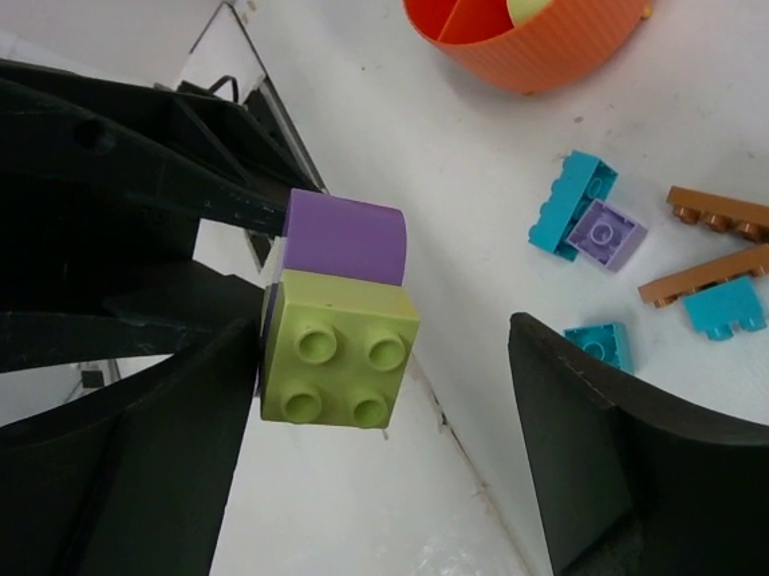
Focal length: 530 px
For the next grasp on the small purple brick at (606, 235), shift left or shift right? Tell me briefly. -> Hmm, right.
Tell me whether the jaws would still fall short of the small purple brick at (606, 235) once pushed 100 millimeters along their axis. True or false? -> true
